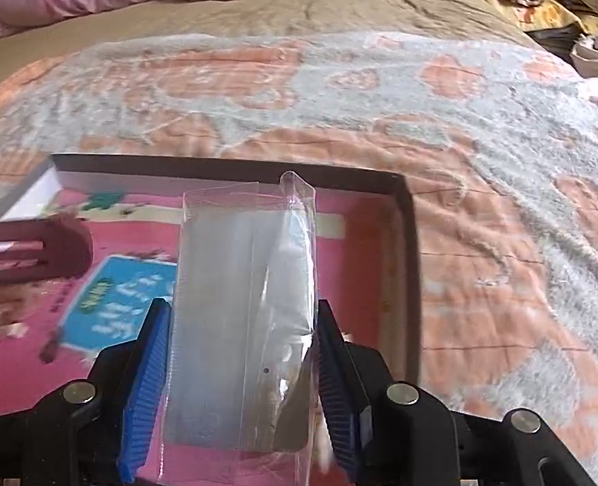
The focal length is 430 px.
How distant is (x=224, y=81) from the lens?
0.510 metres

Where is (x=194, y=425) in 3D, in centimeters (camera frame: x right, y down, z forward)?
(-2.7, 5.0, 10.5)

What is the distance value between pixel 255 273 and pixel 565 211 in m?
0.306

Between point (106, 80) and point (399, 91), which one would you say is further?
point (106, 80)

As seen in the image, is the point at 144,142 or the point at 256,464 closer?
the point at 256,464

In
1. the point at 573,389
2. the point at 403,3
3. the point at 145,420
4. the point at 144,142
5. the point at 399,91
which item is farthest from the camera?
the point at 403,3

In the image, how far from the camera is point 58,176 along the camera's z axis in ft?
1.098

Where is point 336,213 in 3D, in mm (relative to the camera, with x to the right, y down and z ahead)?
(27, -21, 308)

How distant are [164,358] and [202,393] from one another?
14 mm

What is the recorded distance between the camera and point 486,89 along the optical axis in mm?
489

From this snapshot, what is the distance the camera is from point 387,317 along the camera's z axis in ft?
0.794

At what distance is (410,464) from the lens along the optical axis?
0.063m

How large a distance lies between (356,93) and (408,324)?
34.5 cm

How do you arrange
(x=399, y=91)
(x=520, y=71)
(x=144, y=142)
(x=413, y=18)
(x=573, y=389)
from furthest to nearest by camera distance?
(x=413, y=18) → (x=520, y=71) → (x=399, y=91) → (x=144, y=142) → (x=573, y=389)

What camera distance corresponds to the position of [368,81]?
50.5 cm

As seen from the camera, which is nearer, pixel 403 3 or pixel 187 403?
pixel 187 403

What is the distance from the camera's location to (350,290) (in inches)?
10.21

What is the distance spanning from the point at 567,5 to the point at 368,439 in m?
1.652

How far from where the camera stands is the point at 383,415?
0.255ft

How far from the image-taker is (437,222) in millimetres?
301

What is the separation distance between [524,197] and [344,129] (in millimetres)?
187

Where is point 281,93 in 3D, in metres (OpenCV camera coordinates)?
(-0.018, -0.175, 0.480)

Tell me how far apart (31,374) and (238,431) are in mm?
173
